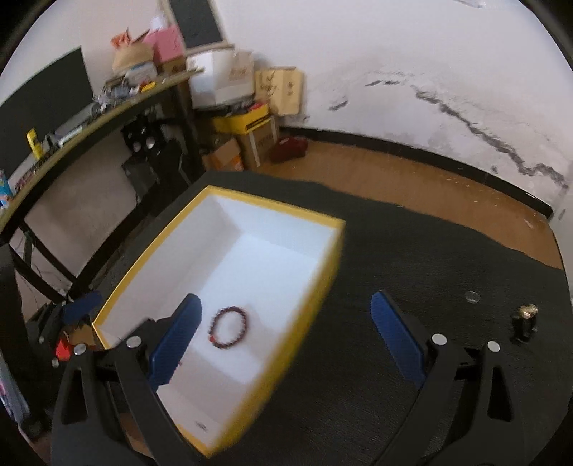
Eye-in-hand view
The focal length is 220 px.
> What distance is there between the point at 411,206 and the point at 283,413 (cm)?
approximately 113.0cm
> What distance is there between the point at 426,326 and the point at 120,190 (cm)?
approximately 147.2cm
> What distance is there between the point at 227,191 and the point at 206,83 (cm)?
approximately 104.6cm
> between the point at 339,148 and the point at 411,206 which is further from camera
the point at 339,148
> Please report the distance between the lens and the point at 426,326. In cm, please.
approximately 26.1cm
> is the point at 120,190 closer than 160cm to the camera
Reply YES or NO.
YES
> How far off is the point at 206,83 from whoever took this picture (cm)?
approximately 94.9cm
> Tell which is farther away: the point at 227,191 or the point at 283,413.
the point at 227,191
